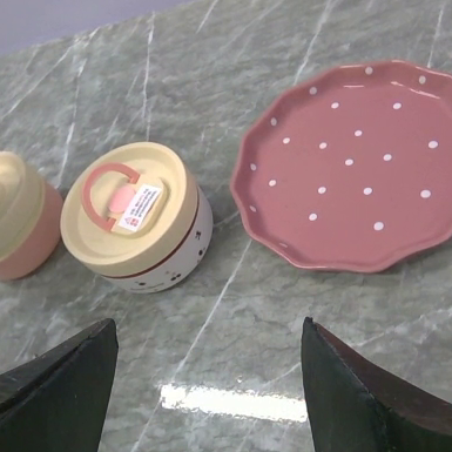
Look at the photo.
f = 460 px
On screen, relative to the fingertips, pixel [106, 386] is lower.
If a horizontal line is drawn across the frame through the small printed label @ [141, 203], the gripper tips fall below it.
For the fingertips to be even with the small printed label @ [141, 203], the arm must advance 0.190 m.
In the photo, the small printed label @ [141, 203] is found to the left of the gripper.
